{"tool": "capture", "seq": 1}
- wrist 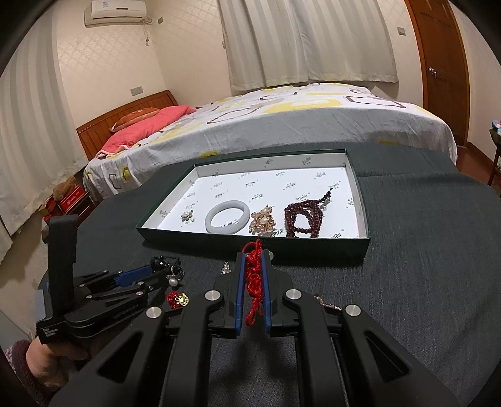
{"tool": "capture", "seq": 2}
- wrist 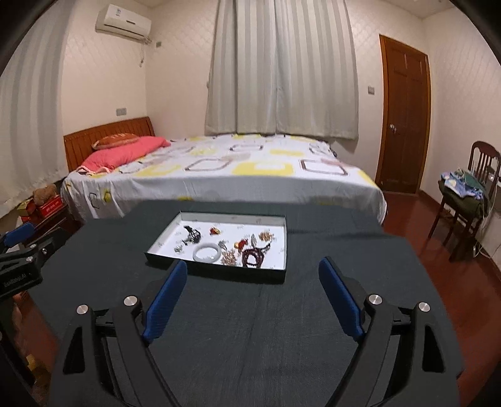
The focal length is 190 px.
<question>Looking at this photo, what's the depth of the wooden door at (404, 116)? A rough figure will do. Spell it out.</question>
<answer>One hundred fifty-seven centimetres.</answer>
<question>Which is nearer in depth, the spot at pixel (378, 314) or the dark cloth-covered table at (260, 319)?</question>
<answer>The spot at pixel (378, 314).</answer>
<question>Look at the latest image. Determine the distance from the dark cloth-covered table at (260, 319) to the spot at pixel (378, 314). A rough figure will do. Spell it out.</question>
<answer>Twenty-eight centimetres.</answer>
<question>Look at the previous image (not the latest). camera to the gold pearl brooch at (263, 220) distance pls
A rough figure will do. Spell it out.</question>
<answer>Twenty-four centimetres.</answer>
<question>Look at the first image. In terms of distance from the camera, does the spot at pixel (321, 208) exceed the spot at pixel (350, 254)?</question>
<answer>Yes.</answer>
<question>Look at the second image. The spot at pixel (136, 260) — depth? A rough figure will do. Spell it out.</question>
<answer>Forty-two centimetres.</answer>
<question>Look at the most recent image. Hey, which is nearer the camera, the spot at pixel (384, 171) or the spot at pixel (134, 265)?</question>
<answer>The spot at pixel (134, 265).</answer>
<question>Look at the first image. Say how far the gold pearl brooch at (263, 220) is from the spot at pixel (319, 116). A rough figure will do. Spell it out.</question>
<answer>Forty centimetres.</answer>
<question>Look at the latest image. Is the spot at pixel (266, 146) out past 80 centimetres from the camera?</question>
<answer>Yes.</answer>
